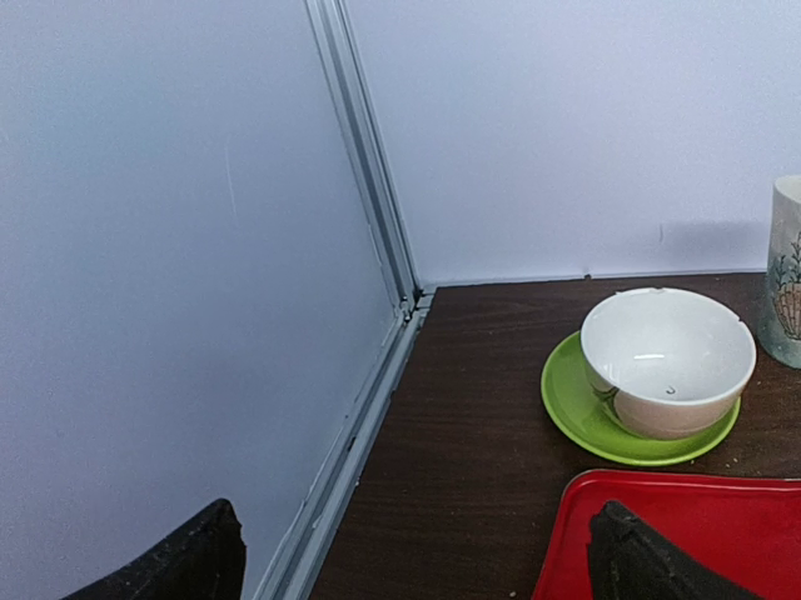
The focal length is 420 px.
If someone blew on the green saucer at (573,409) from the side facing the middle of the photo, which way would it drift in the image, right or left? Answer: right
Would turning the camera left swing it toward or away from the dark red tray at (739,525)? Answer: away from
